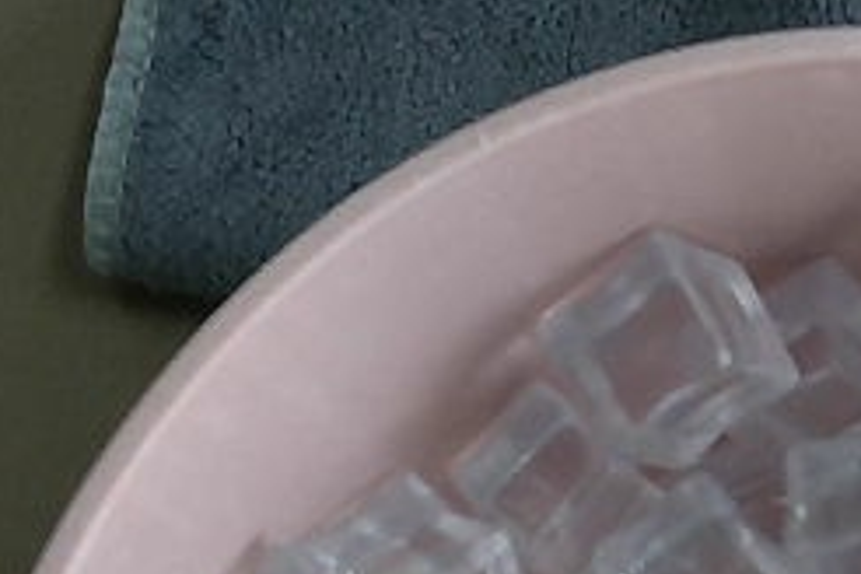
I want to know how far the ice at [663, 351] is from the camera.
Maybe 20.4 cm.
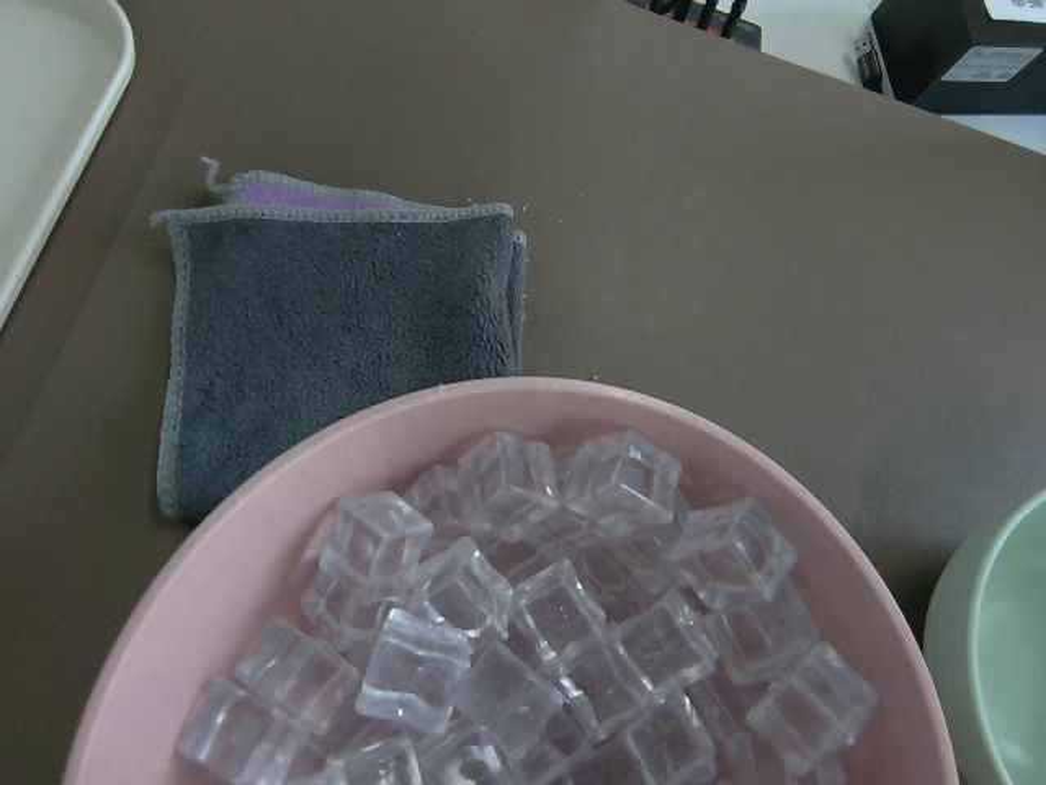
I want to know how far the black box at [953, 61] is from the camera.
Maybe 45.2 cm.
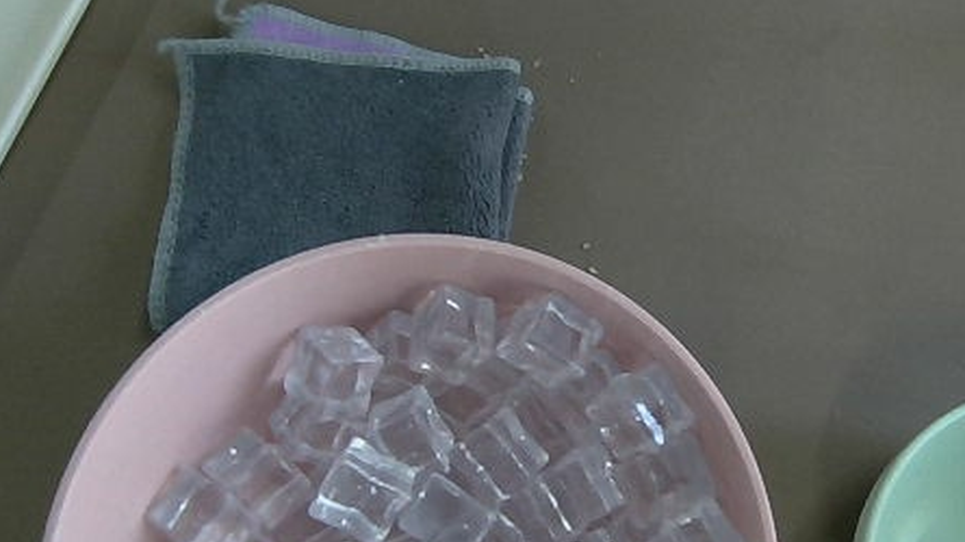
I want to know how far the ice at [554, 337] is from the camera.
Maybe 30.0 cm.
